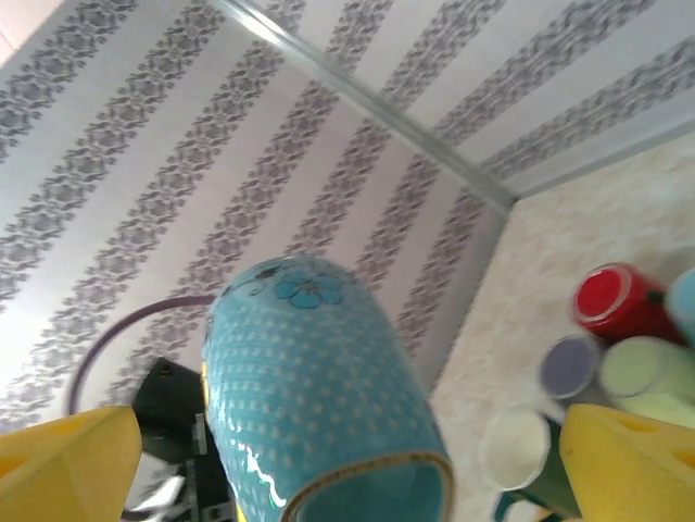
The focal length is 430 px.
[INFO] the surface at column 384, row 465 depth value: 11cm
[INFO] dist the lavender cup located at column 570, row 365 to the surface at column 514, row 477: 13cm
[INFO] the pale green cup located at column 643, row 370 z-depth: 35cm
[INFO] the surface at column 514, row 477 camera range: 40cm
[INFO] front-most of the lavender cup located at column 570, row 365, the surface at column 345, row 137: the lavender cup located at column 570, row 365
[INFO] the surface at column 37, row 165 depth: 71cm
